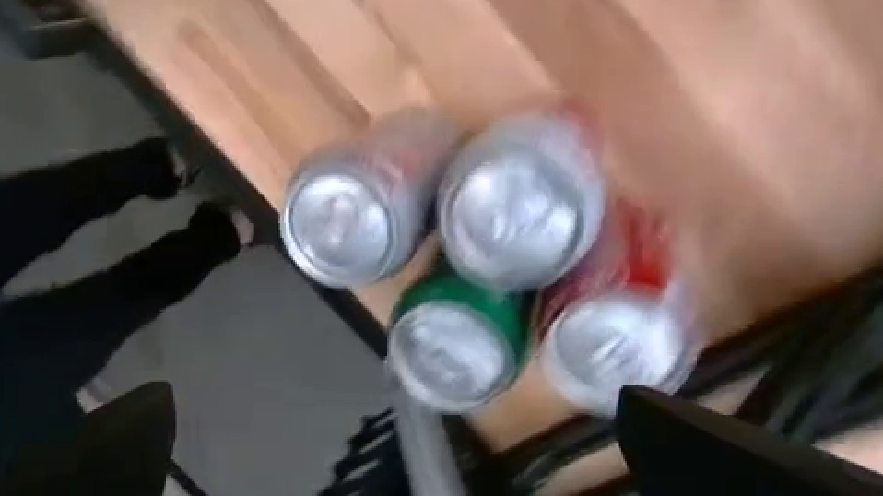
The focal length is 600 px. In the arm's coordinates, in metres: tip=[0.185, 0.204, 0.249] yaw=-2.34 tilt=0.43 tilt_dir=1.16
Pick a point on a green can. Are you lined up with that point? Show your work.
Green can: pixel (459, 334)
Going straight down, the gripper lands at: (535, 183)
Error right in the image ≈ -0.021 m
Error up in the image ≈ -0.068 m
Image right, in the arm's axes = (cos(yaw), sin(yaw)) = (cos(-2.34), sin(-2.34)) = (-0.696, -0.718)
Image up, in the arm's axes = (-sin(yaw), cos(yaw)) = (0.718, -0.696)
Move = error right * image right + error up * image up = -0.021 * (-0.696, -0.718) + (-0.068) * (0.718, -0.696) = (-0.034, 0.062) m
Goal = tip + move = (0.185, 0.204) + (-0.034, 0.062) = (0.151, 0.266) m
Length of the move = sqrt((-0.034)^2 + 0.062^2) = 0.071 m
Lined up (within 0.02 m)? 0.071 >= 0.02, so no
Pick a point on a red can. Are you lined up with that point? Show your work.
Red can: pixel (614, 330)
Going straight down, the gripper lands at: (535, 183)
Error right in the image ≈ 0.039 m
Error up in the image ≈ -0.053 m
Image right, in the arm's axes = (cos(yaw), sin(yaw)) = (cos(-2.34), sin(-2.34)) = (-0.696, -0.718)
Image up, in the arm's axes = (-sin(yaw), cos(yaw)) = (0.718, -0.696)
Move = error right * image right + error up * image up = 0.039 * (-0.696, -0.718) + (-0.053) * (0.718, -0.696) = (-0.065, 0.009) m
Goal = tip + move = (0.185, 0.204) + (-0.065, 0.009) = (0.120, 0.213) m
Length of the move = sqrt((-0.065)^2 + 0.009^2) = 0.066 m
Lined up (within 0.02 m)? 0.066 >= 0.02, so no
